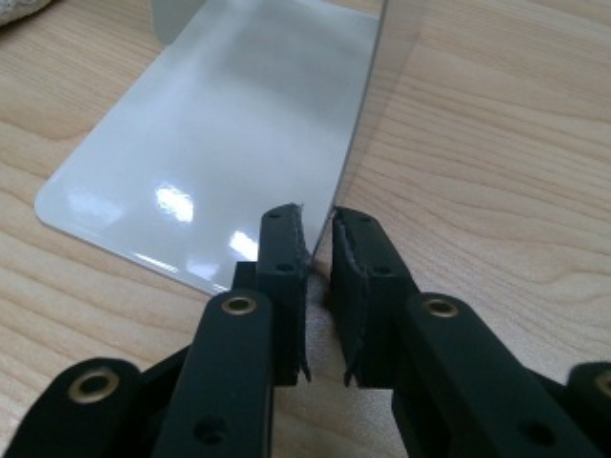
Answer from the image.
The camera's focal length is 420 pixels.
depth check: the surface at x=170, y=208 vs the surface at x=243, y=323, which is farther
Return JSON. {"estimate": "surface at x=170, y=208"}
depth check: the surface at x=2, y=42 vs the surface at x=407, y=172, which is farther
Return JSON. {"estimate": "surface at x=2, y=42"}
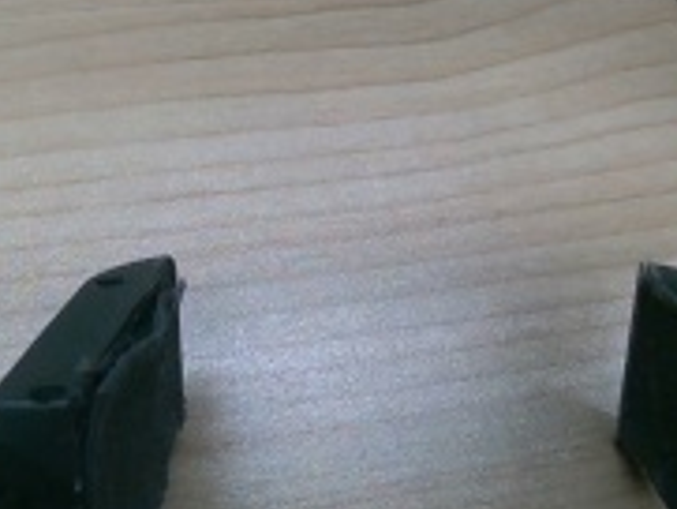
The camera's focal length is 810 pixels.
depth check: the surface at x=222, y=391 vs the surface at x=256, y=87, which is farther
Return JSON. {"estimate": "surface at x=256, y=87"}
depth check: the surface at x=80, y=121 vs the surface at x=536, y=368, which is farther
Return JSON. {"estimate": "surface at x=80, y=121"}
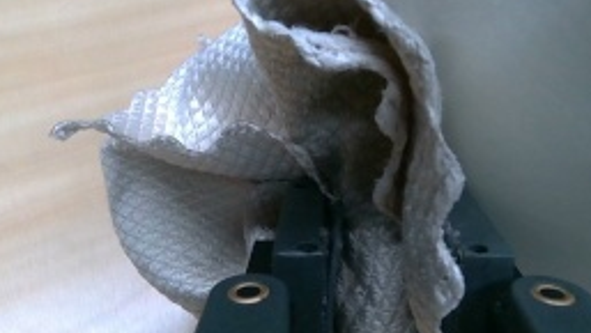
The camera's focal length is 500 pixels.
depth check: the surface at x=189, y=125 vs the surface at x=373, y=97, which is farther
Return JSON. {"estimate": "surface at x=189, y=125"}
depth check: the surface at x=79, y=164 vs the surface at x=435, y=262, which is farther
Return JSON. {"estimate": "surface at x=79, y=164"}
